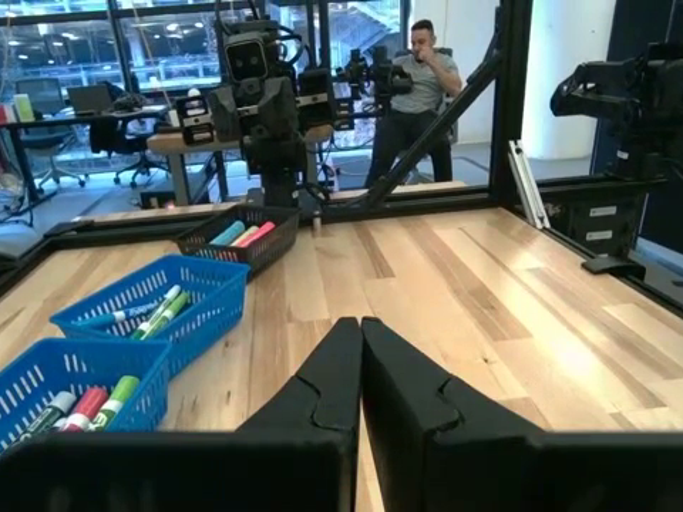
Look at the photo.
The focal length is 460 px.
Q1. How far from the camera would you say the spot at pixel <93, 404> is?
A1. 0.317 metres.

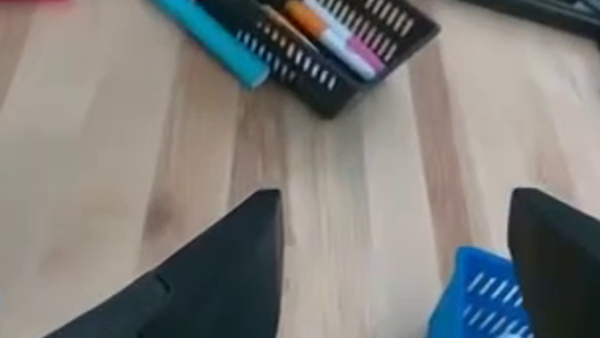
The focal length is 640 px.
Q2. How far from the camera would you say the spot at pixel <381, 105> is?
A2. 0.461 metres.

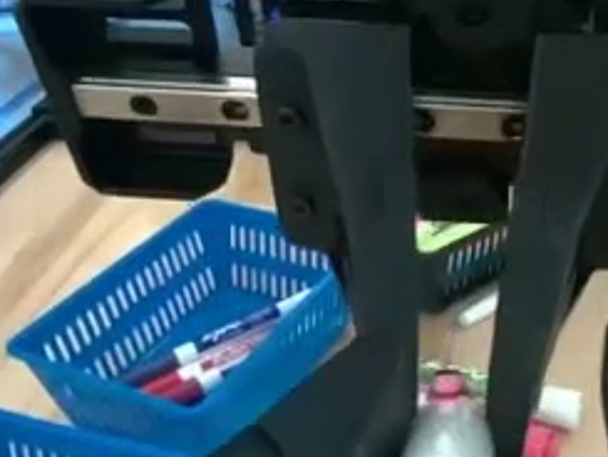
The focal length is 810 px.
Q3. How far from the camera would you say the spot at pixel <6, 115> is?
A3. 3.146 metres.

